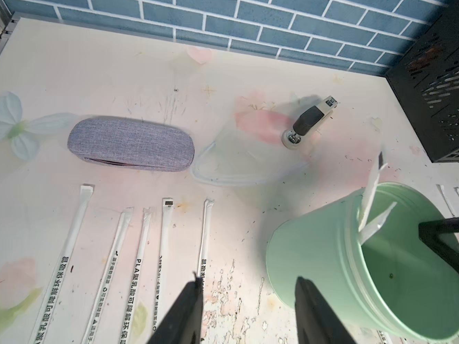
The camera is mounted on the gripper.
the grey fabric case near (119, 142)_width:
7 cm
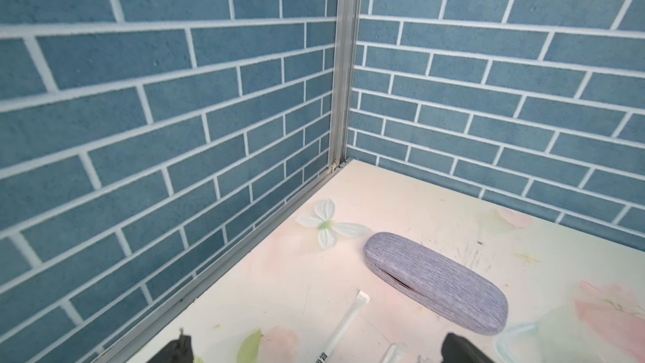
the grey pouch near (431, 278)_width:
6 cm
